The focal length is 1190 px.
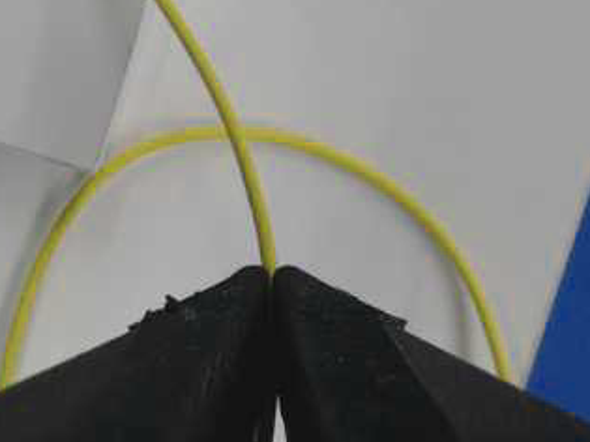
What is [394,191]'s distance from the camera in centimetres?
22.3

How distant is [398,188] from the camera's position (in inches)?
8.77

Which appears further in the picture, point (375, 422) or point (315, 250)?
point (315, 250)

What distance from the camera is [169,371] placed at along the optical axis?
0.101m

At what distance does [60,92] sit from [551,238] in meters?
0.099

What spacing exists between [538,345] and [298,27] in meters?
0.079

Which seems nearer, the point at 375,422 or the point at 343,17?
the point at 375,422

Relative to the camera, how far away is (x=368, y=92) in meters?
0.222

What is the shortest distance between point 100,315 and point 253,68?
5.3 centimetres

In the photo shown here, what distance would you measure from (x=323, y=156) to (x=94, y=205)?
43 millimetres

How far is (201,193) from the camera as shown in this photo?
219 millimetres

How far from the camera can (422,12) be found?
0.222 meters

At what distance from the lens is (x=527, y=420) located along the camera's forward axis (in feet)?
0.291

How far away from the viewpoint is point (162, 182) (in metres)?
0.216

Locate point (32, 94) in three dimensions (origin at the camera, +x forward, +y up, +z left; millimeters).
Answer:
(193, 21, 43)

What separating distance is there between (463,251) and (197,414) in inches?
5.66

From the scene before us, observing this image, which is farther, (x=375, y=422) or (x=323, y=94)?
(x=323, y=94)

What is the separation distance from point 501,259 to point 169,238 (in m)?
0.064

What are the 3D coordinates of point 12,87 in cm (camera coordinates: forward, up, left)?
(19.3, 2.2, 4.6)

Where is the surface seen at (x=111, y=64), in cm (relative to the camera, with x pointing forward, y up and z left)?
(19.5, 2.6, 3.0)

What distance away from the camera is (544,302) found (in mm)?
235
